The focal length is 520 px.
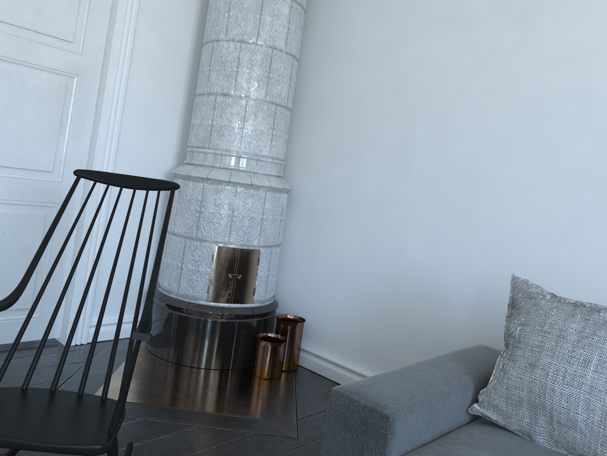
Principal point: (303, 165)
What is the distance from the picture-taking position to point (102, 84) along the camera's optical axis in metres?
2.97

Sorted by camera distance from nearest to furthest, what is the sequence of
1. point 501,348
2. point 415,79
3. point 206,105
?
1. point 501,348
2. point 415,79
3. point 206,105

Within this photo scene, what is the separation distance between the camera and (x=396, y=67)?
9.56 feet

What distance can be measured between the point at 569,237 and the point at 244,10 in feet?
6.68

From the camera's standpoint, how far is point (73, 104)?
289cm

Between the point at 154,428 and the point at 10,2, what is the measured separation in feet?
7.03

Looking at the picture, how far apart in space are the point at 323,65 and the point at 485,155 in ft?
4.05

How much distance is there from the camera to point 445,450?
4.73ft

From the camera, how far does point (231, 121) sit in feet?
9.70

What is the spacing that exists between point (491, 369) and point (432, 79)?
1.46 m

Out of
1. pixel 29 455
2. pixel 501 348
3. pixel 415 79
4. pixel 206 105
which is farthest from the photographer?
pixel 206 105

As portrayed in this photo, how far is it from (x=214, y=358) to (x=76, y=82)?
5.57 ft

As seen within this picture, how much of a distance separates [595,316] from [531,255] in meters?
0.68

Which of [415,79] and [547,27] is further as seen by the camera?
[415,79]

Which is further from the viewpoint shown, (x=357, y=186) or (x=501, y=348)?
(x=357, y=186)

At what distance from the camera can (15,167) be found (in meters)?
2.70

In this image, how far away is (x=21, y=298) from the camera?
2.77m

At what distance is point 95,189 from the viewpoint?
2.93 meters

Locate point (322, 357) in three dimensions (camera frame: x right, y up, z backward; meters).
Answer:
(0.11, -1.09, -2.98)

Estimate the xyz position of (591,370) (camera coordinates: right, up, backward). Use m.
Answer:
(0.83, -0.59, -1.51)

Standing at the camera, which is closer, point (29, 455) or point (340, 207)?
point (29, 455)

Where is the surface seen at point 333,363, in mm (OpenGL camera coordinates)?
(168, -1113, -2938)

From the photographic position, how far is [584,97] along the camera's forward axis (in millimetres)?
2237
